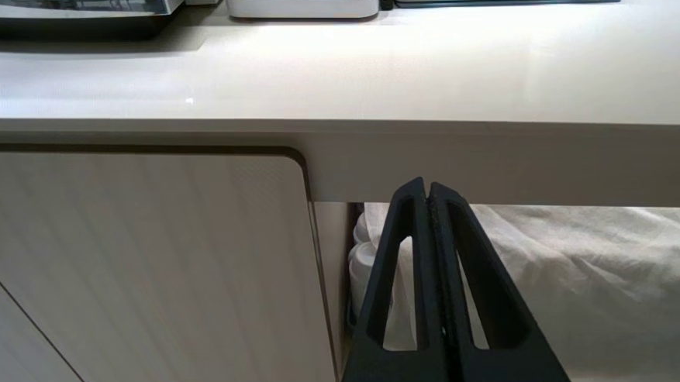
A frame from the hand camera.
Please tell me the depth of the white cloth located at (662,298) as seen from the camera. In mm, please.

707 mm

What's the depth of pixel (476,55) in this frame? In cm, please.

53.9 cm

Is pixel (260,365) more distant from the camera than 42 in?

Nope

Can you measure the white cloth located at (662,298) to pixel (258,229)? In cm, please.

60.4 cm

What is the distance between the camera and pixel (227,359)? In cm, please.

73.1 cm

